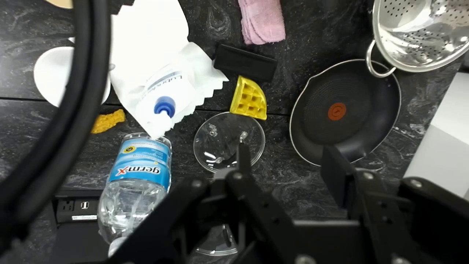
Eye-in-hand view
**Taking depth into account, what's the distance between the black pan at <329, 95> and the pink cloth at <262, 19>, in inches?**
9.5 inches

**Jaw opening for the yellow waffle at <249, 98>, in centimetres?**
7.1 centimetres

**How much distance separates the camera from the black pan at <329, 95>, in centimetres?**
62.4 centimetres

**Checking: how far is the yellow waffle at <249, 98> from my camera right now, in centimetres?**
56.1 centimetres

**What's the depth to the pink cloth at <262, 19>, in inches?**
19.7 inches

